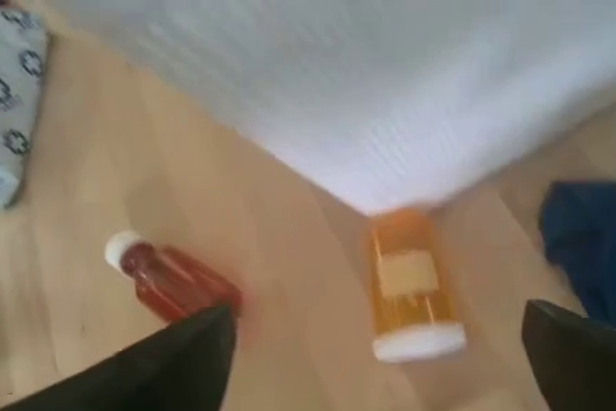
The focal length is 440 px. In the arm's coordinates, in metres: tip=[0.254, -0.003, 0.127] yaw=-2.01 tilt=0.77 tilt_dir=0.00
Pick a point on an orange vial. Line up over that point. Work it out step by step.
Orange vial: at (420, 333)
Going straight down, the gripper lands at: (453, 350)
Offset right in the picture ≈ -0.012 m
Offset up in the picture ≈ 0.007 m
Picture right, in the arm's axes = (cos(yaw), sin(yaw)) = (cos(-2.01), sin(-2.01)) = (-0.425, -0.905)
Picture up, in the arm's axes = (-sin(yaw), cos(yaw)) = (0.905, -0.425)
Move = offset right × picture right + offset up × picture up = -0.012 × (-0.425, -0.905) + 0.007 × (0.905, -0.425) = (0.011, 0.008) m
Target = tip + move = (0.254, -0.003) + (0.011, 0.008) = (0.265, 0.005) m
Distance to move = √(0.011² + 0.008²) = 0.014 m
Already lined up (within 0.02 m)? 0.014 < 0.02, so yes
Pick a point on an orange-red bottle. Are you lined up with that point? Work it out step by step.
Orange-red bottle: at (181, 287)
Going straight down, the gripper lands at: (453, 350)
Offset right in the picture ≈ -0.161 m
Offset up in the picture ≈ 0.042 m
Picture right, in the arm's axes = (cos(yaw), sin(yaw)) = (cos(-2.01), sin(-2.01)) = (-0.425, -0.905)
Picture up, in the arm's axes = (-sin(yaw), cos(yaw)) = (0.905, -0.425)
Move = offset right × picture right + offset up × picture up = -0.161 × (-0.425, -0.905) + 0.042 × (0.905, -0.425) = (0.106, 0.128) m
Target = tip + move = (0.254, -0.003) + (0.106, 0.128) = (0.360, 0.125) m
Distance to move = √(0.106² + 0.128²) = 0.166 m
Lined up (within 0.02 m)? 0.166 ≥ 0.02, so no
